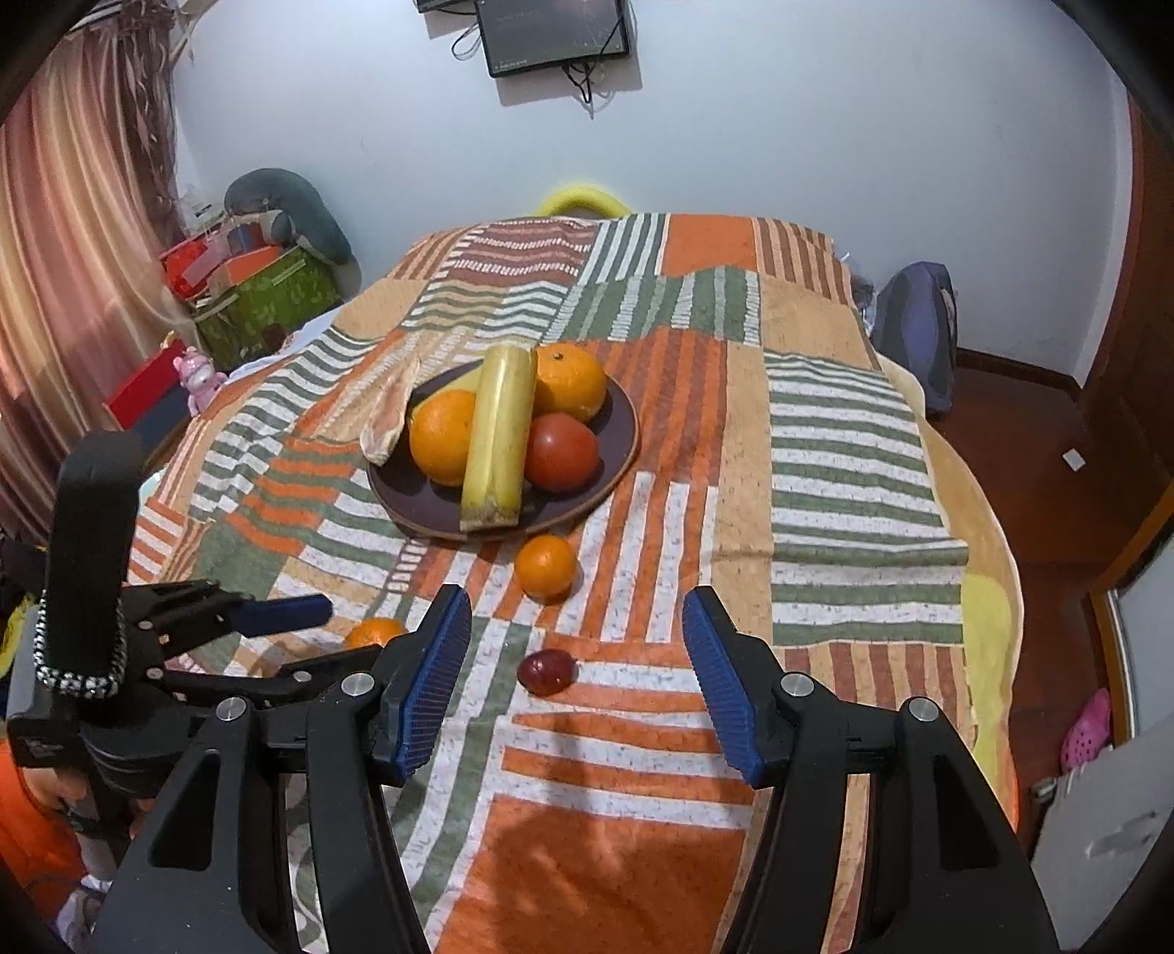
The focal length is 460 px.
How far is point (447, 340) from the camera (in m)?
0.444
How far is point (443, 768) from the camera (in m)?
0.176
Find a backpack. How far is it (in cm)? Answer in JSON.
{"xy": [915, 332], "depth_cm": 95.2}
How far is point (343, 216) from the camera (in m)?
1.300
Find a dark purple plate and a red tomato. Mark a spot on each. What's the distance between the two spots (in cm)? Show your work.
Dark purple plate: at (425, 508), depth ≈ 27.9 cm
Red tomato: at (564, 448), depth ≈ 26.6 cm
Difference across the image ≈ 9.6 cm
Depth difference = 27.9 - 26.6 = 1.3 cm
Total distance = √(difference across the image² + depth difference²) = √(9.6² + 1.3²) = 9.7 cm
